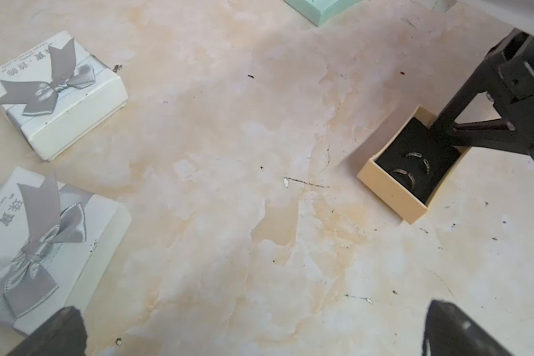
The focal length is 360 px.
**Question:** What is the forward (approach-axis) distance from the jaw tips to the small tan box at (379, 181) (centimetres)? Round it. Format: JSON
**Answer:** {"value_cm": 15}

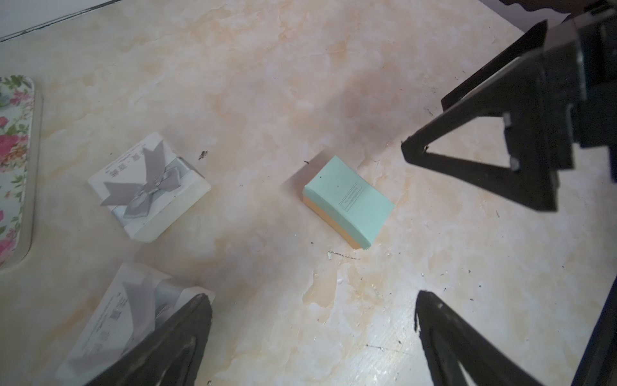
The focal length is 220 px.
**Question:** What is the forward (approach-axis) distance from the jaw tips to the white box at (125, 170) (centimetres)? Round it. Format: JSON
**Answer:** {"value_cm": 12}

